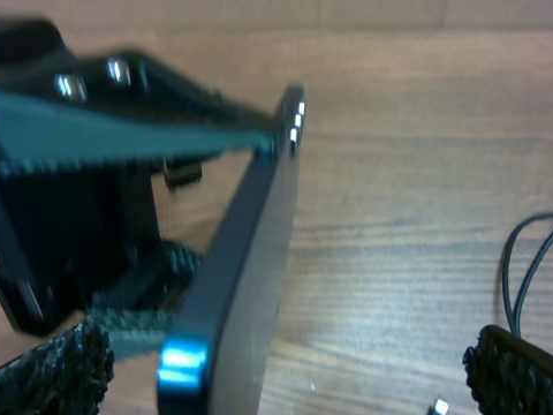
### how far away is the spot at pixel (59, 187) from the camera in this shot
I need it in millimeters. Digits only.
135

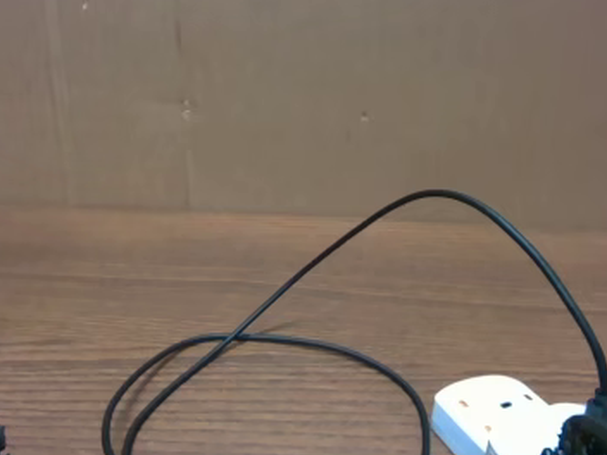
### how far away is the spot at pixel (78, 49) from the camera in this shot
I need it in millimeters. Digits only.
585

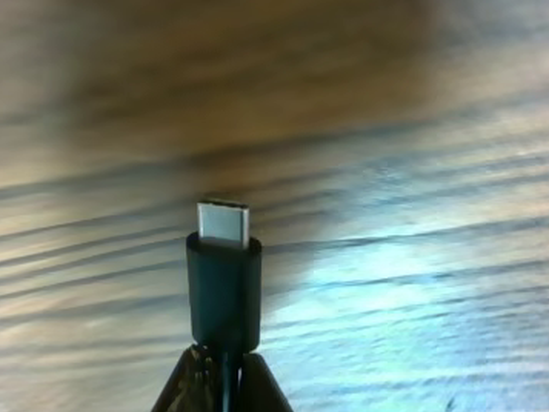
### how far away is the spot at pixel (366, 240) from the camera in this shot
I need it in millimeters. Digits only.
96

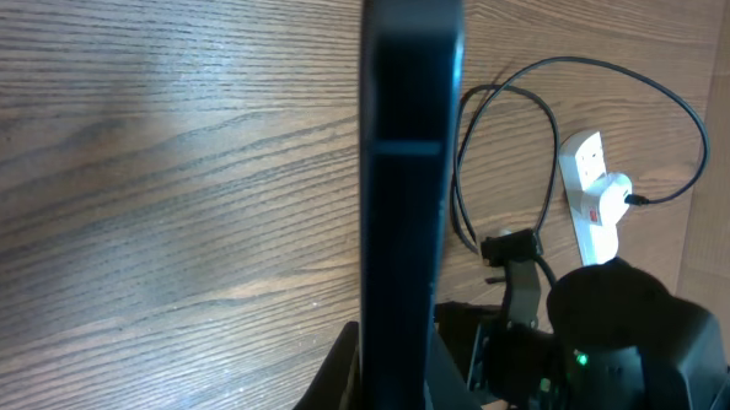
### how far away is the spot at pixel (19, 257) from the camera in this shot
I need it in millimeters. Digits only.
216

